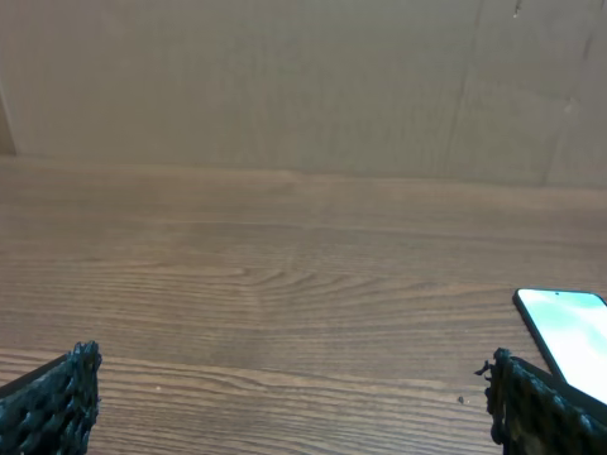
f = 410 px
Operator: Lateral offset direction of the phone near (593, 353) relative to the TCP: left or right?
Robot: Right
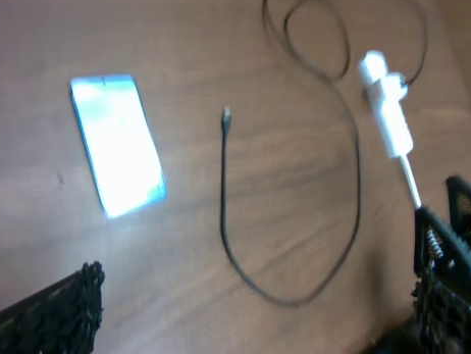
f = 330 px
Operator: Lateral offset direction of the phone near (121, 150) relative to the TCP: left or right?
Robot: Left
